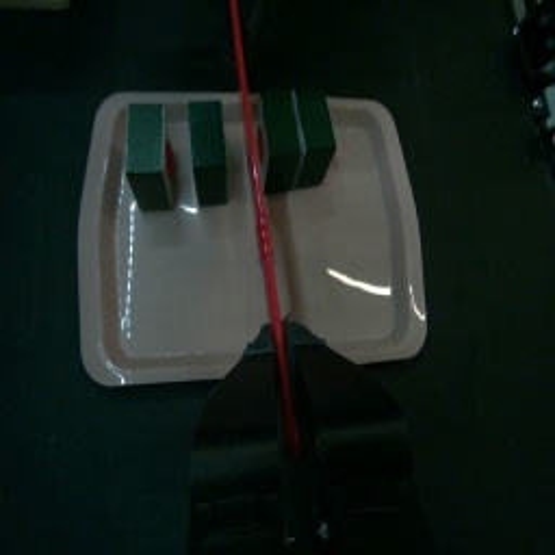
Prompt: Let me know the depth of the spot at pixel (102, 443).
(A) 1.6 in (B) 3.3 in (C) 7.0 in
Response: C

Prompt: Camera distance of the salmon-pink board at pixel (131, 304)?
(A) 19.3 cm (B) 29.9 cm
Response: A

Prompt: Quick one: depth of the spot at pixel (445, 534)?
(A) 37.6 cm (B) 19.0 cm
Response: B

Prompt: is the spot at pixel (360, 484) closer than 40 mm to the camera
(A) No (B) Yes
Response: A

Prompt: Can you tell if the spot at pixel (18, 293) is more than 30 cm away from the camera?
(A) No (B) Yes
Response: A

